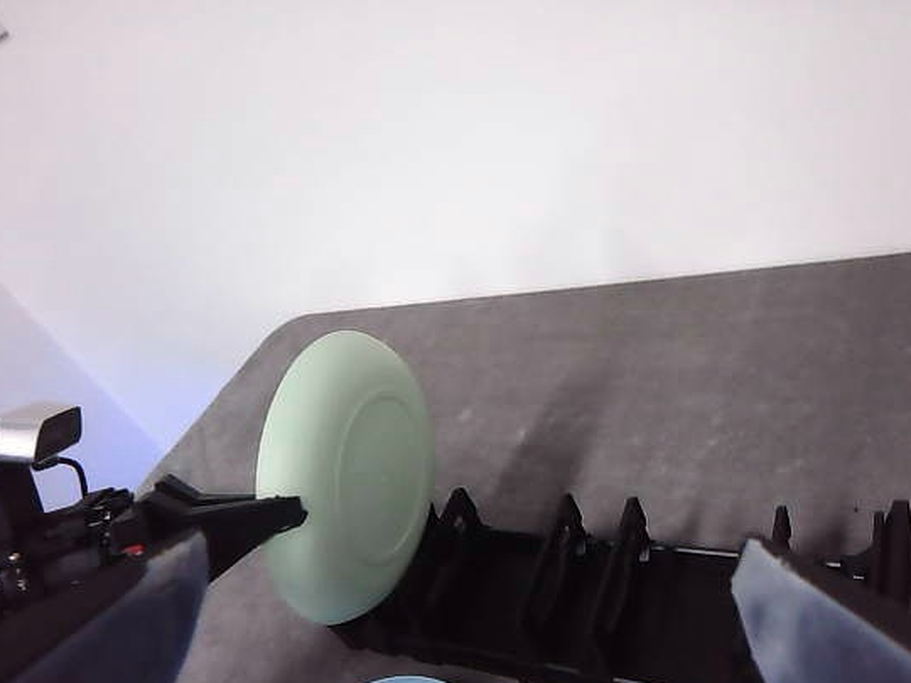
what correction lines the end effector up with the rack at (598,609)? horizontal and vertical
7.5cm right, 21.5cm down
What is the distance that the fingertips are from the green plate at (346,474)?
35.1cm
What's the approach distance from the fingertips to the rack at (598,609)?
27.3cm
